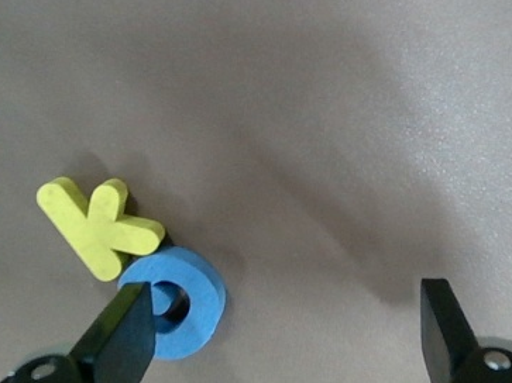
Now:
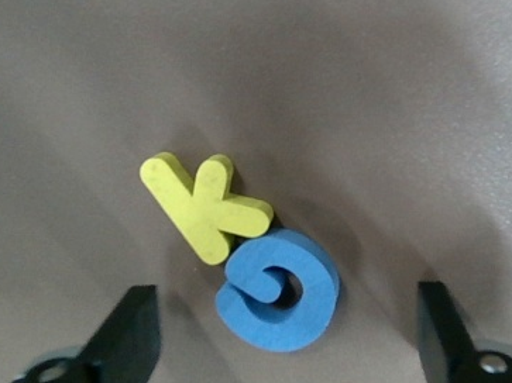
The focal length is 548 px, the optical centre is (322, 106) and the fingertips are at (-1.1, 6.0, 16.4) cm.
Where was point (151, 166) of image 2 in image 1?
[47, 191]
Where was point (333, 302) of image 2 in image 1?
[219, 311]
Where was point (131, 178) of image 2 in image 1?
[29, 201]
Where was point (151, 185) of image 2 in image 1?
[47, 208]
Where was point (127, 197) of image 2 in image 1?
[25, 219]
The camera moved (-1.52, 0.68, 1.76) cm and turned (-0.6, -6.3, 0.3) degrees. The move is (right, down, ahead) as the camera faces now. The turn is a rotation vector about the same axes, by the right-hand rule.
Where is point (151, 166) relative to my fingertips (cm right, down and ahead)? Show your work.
In image 1: (47, 191)
Lens distortion: small
With the camera's turn undone = (47, 191) rotated by (0.6, 6.3, -0.3) degrees = (120, 183)
Shift in x = 120 - 151 = -31 px
Pixels from centre = 120 - 322 = -202 px
Depth = (focal length × move right - pixels from centre × move ahead) / shift = (548 × (-1.52) - (-202) × 1.76) / (-31) = (-832.96 - (-355.52)) / (-31) = -477.44 / (-31) = 15.4 cm
Right of the camera = (x - centre x) × depth / focal length = (151 - 322) × 15.4 / 548 = -4.8 cm
Down from the camera = (y - centre y) × depth / focal length = (166 - 106) × 15.4 / 548 = 1.7 cm
From the fingertips = (right, down, depth) - fingertips = (-4.8, 1.7, 15.4) - (-1.1, 6.0, 16.4) = (-3.7, -4.3, -1.0) cm
Between the fingers? no
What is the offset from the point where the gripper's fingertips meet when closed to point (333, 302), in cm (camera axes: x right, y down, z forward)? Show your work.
In image 1: (219, 311)
Lens distortion: small
With the camera's turn undone = (219, 311) rotated by (0.6, 6.3, -0.3) degrees = (282, 302)
Shift in x = 282 - 333 = -51 px
Pixels from centre = 282 - 322 = -40 px
Depth = (focal length × move right - pixels from centre × move ahead) / shift = (548 × (-1.52) - (-40) × 1.76) / (-51) = (-832.96 - (-70.4)) / (-51) = -762.56 / (-51) = 15.0 cm
Right of the camera = (x - centre x) × depth / focal length = (333 - 322) × 15.0 / 548 = 0.3 cm
Down from the camera = (y - centre y) × depth / focal length = (302 - 106) × 15.0 / 548 = 5.4 cm
From the fingertips = (right, down, depth) - fingertips = (0.3, 5.4, 15.0) - (-1.1, 6.0, 16.4) = (1.4, -0.6, -1.4) cm
Between the fingers? yes
